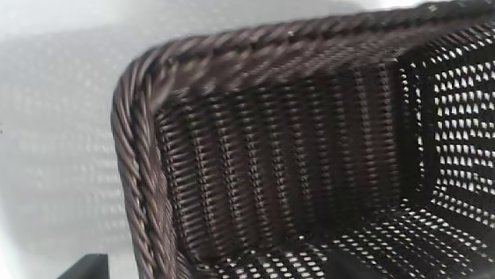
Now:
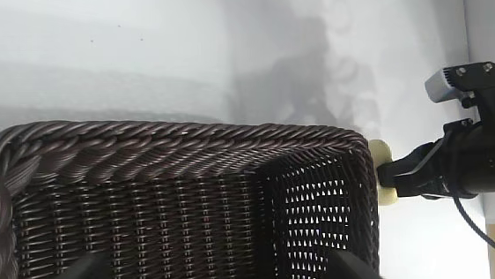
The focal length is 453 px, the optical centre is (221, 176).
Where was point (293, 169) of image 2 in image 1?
[446, 50]
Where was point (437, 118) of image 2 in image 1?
out of view
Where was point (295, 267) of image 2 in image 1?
[445, 161]
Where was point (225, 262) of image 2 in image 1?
[364, 161]
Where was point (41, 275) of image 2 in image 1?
[187, 184]
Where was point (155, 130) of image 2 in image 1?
[292, 30]
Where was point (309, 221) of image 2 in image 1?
[465, 109]
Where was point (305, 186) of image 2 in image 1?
[461, 70]
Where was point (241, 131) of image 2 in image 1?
[392, 18]
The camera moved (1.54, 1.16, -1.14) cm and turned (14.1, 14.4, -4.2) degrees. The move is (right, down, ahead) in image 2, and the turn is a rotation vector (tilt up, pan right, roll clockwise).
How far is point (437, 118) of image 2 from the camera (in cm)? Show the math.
Same point in image 1: out of view, so can't triangulate
Depth ~ 60.8 cm
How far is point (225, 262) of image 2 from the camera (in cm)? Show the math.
Same point in image 1: (364, 161)
Lens distortion: small
Corrected for the turn = (364, 161) rotated by (-14.1, -14.4, 4.2) degrees = (244, 279)
Disparity in x = 244 - 225 = 19 px
Pixels from centre = 244 - 221 = 23 px
Depth = (focal length * move right - pixels from centre * move ahead) / disparity = (453 * 1.54 - 23 * (-1.14)) / 19 = (697.62 - (-26.22)) / 19 = 723.84 / 19 = 38.1 cm
